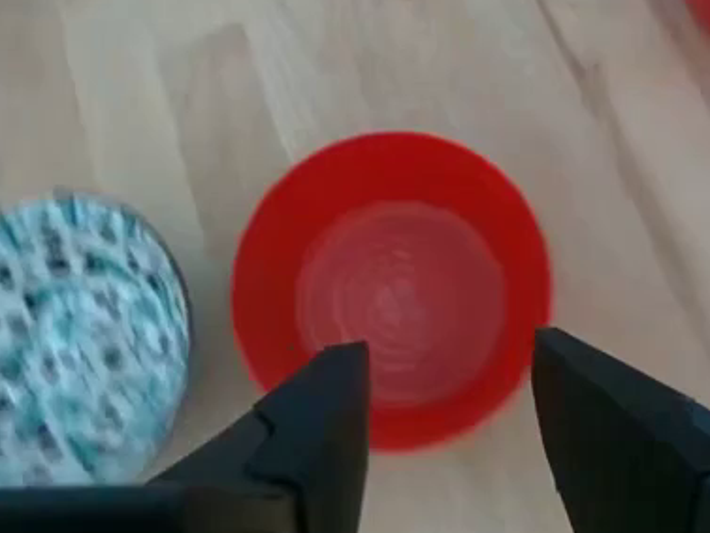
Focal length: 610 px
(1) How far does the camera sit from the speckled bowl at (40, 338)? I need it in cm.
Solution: 27.7 centimetres.
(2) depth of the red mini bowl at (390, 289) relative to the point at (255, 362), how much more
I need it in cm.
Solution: 4.1 centimetres.
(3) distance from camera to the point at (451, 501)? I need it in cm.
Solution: 25.3 centimetres.
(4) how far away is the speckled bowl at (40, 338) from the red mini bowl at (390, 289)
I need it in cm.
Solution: 15.6 centimetres.
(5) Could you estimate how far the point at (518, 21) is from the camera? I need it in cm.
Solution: 28.9 centimetres.
